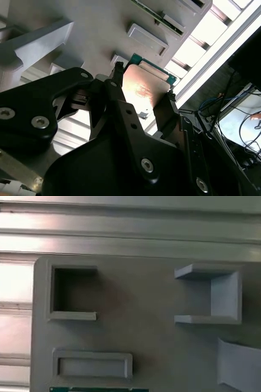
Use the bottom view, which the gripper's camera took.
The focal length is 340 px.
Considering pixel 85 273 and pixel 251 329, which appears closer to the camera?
pixel 85 273

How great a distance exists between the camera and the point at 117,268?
0.260 m

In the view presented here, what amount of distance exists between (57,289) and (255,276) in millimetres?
152

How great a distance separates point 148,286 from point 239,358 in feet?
0.263

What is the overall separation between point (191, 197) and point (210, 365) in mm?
131

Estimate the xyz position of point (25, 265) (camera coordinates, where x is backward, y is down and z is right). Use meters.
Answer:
(-0.256, -0.022, -0.082)

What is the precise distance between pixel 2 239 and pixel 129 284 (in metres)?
0.105

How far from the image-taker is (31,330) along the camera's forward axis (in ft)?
0.832

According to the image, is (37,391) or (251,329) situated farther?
(251,329)

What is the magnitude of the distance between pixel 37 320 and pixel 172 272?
109 mm

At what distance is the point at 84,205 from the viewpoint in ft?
0.870

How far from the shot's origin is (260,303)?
0.274m

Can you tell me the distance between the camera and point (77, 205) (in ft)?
0.867

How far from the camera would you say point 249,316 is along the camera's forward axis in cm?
27.2

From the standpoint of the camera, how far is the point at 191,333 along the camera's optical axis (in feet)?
0.868

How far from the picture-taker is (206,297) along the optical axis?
26.8cm

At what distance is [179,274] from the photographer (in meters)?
0.255

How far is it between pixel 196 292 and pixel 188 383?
69mm

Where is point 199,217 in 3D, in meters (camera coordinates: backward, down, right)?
(-0.277, -0.060, 0.053)

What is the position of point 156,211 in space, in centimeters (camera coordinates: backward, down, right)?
(-27.3, -6.5, 1.9)
